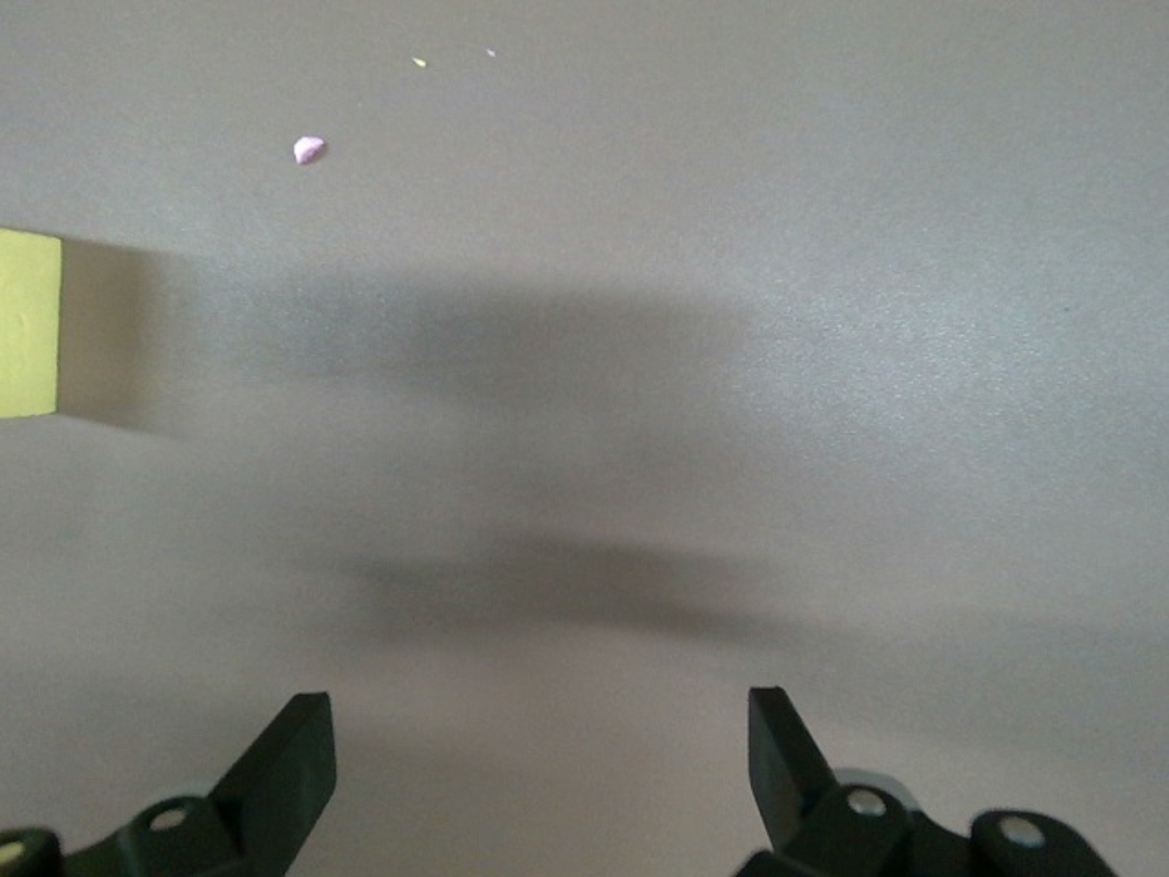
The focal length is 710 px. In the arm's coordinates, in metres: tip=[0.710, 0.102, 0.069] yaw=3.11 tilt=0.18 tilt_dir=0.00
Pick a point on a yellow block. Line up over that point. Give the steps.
Yellow block: at (30, 256)
Going straight down, the gripper lands at: (591, 595)
Error right in the image ≈ -0.191 m
Error up in the image ≈ 0.115 m
Image right, in the arm's axes = (cos(yaw), sin(yaw)) = (cos(3.11), sin(3.11)) = (-1.000, 0.032)
Image up, in the arm's axes = (-sin(yaw), cos(yaw)) = (-0.032, -1.000)
Move = error right * image right + error up * image up = -0.191 * (-1.000, 0.032) + 0.115 * (-0.032, -1.000) = (0.187, -0.121) m
Goal = tip + move = (0.710, 0.102) + (0.187, -0.121) = (0.897, -0.019) m
Distance to move = sqrt(0.187^2 + (-0.121)^2) = 0.223 m
Already lined up (within 0.02 m)? 0.223 >= 0.02, so no
